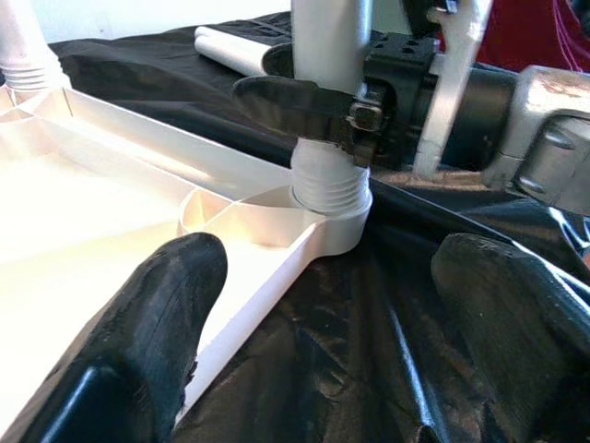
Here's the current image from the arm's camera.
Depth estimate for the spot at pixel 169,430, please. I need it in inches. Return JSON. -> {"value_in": 2.7}
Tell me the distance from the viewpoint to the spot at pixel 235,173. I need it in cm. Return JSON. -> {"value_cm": 27.3}
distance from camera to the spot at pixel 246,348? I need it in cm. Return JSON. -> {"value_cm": 18.7}
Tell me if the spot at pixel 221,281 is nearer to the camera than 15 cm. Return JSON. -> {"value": true}
